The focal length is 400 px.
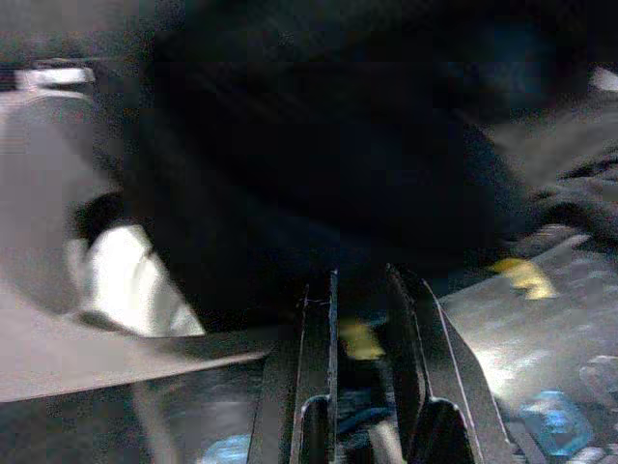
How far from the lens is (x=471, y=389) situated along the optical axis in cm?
6.8

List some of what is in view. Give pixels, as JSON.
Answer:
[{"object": "dark blurred mass", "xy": [319, 163]}]

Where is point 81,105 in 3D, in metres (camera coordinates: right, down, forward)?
(-0.172, -0.091, 0.287)

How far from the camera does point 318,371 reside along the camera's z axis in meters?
0.07

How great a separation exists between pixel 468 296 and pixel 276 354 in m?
0.09

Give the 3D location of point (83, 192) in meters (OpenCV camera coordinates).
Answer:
(-0.180, -0.029, 0.304)

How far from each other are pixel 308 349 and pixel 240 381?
4.3 centimetres

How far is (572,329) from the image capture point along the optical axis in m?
0.15

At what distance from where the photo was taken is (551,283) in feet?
0.54

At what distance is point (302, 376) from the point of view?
2.80 inches

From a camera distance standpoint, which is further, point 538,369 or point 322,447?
point 538,369

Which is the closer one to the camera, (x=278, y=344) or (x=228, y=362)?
(x=278, y=344)

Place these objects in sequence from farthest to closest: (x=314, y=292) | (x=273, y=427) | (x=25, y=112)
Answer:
1. (x=25, y=112)
2. (x=314, y=292)
3. (x=273, y=427)

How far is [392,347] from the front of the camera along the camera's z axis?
0.09 meters

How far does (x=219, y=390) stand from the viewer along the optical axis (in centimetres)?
11.1

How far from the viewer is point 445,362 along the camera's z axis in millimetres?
72

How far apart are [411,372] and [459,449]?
0.048 ft
